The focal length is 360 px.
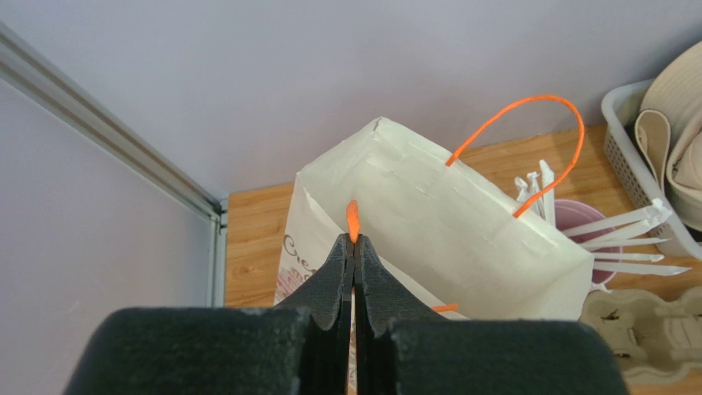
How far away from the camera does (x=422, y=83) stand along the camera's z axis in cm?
46.8

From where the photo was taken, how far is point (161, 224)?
1.816ft

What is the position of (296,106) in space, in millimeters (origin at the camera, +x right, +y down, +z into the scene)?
(-80, -127, 481)

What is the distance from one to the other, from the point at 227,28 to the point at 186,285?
41.1 cm

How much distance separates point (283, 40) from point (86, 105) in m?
0.251

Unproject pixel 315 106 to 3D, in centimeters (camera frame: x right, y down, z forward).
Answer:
(-5.6, -12.8, 48.5)

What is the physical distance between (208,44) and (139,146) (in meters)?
0.208

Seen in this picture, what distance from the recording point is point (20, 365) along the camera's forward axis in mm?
326

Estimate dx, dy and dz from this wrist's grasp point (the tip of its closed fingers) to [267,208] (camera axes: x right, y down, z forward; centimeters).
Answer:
(-15.8, -0.5, 49.3)

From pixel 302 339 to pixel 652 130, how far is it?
0.569 meters

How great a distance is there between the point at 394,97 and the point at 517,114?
8.40 inches

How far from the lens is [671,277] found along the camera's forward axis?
0.487 metres

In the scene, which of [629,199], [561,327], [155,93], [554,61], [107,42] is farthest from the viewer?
[629,199]

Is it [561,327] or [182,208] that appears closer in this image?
[561,327]

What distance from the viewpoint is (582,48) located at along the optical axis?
44.7 centimetres

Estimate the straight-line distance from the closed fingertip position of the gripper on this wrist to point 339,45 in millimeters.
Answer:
318

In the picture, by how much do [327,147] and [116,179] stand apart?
30.1cm

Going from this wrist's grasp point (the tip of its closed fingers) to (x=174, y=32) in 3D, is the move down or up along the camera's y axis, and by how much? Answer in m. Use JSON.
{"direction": "up", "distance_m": 0.192}

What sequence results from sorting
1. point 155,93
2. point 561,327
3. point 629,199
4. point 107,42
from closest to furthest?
point 561,327, point 107,42, point 155,93, point 629,199

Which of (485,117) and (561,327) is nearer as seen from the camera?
(561,327)

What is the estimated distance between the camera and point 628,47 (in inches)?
17.91

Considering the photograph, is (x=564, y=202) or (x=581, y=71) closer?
(x=564, y=202)

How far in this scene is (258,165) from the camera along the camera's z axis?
596 mm

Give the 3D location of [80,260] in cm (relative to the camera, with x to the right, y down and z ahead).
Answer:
(-31.5, 6.8, 40.3)

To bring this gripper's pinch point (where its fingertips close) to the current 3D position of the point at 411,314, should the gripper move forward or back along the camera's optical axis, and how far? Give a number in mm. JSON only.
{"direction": "back", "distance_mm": 75}

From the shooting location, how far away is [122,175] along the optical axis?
48.9 centimetres

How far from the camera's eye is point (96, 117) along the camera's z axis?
1.413 ft
